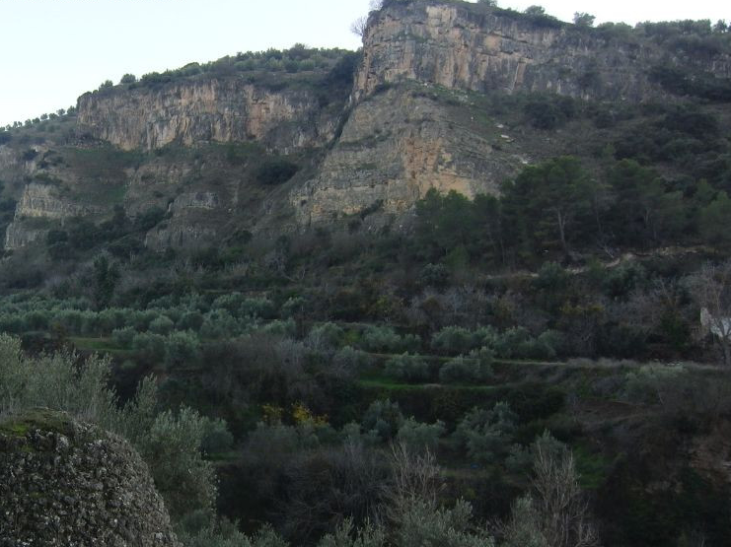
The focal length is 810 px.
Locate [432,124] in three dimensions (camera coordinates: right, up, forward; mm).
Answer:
(3984, 8847, 48107)

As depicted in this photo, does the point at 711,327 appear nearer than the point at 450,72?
Yes

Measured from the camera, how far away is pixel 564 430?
73.1 ft

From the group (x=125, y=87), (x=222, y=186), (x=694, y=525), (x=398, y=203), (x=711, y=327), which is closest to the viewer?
(x=694, y=525)

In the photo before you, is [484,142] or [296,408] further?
[484,142]

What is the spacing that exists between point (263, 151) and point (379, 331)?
34.8 meters

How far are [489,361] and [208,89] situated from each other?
45348 millimetres

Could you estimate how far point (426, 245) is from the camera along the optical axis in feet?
134

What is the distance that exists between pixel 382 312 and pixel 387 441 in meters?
11.2

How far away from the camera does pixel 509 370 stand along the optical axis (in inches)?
1061

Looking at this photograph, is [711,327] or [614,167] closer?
[711,327]

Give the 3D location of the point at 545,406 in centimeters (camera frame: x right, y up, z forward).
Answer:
(533, -395, 2403)

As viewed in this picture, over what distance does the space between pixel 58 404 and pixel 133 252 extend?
4243 centimetres

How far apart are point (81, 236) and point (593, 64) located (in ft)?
126

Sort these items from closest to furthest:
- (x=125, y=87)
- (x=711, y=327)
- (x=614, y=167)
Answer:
(x=711, y=327), (x=614, y=167), (x=125, y=87)

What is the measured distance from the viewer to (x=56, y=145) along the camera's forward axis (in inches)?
2762

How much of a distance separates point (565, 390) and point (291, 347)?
969cm

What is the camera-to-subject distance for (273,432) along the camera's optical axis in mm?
23084

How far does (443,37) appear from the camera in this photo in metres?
55.0

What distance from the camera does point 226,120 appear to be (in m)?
64.8

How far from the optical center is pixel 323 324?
33.5 m

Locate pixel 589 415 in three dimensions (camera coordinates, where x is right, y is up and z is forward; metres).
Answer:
(6.33, -4.02, 22.91)

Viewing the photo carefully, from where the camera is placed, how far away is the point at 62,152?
6766 centimetres
